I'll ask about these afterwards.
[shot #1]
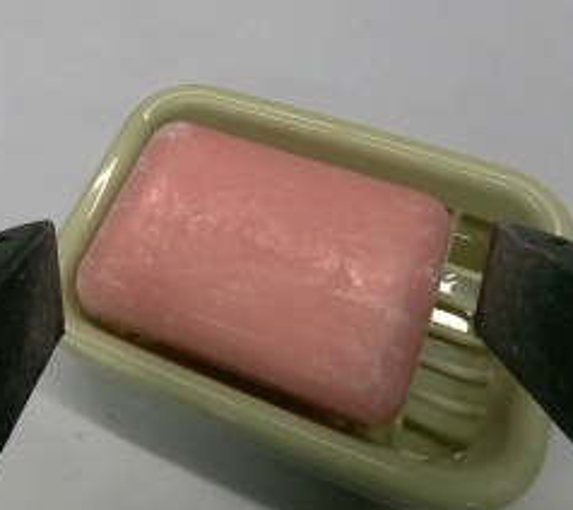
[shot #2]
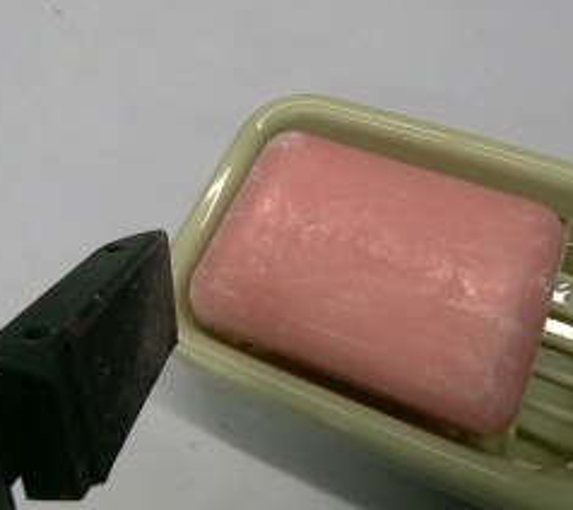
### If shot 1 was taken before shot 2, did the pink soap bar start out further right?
No

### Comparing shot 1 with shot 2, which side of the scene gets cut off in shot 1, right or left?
Left

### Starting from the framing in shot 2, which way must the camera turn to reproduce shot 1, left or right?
Right

